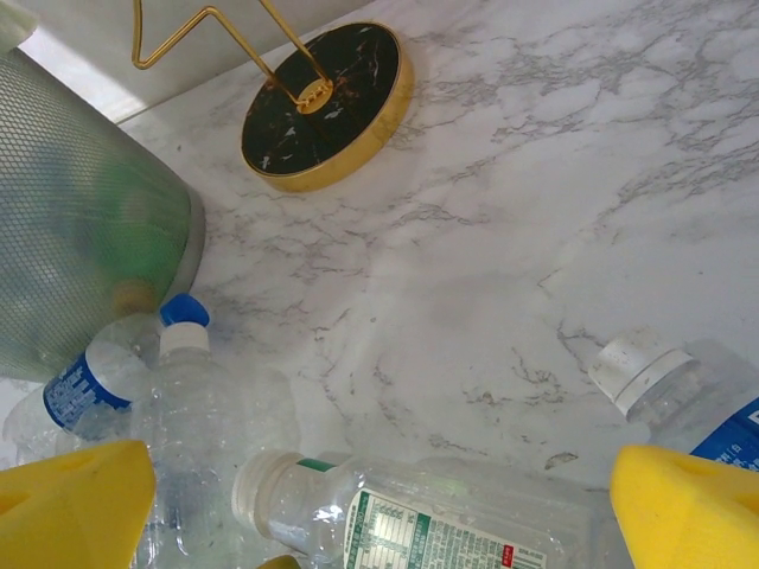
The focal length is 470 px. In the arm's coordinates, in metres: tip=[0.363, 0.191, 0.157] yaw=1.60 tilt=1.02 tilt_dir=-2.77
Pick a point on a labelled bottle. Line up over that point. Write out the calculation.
Labelled bottle: pixel (694, 394)
Where the gripper would land: (500, 500)
Error right in the image ≈ 0.066 m
Error up in the image ≈ 0.033 m
Image right, in the arm's axes = (cos(yaw), sin(yaw)) = (cos(1.60), sin(1.60)) = (-0.029, 1.000)
Image up, in the arm's axes = (-sin(yaw), cos(yaw)) = (-1.000, -0.029)
Move = error right × image right + error up × image up = 0.066 × (-0.029, 1.000) + 0.033 × (-1.000, -0.029) = (-0.035, 0.065) m
Target = tip + move = (0.363, 0.191) + (-0.035, 0.065) = (0.328, 0.256) m
Distance to move = √((-0.035)² + 0.065²) = 0.074 m
Lined up already (within 0.02 m)? 0.074 ≥ 0.02, so no
